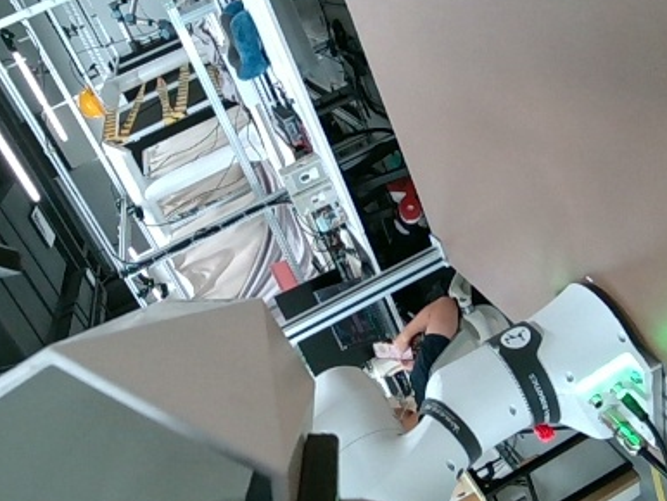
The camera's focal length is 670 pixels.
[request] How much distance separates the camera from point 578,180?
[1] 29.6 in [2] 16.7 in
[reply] 1
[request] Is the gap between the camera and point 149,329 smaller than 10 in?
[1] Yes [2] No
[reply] 1
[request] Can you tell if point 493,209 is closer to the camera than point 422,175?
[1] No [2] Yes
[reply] 2
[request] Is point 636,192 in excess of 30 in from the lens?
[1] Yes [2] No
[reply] 2
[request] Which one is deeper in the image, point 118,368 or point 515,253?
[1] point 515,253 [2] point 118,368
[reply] 1
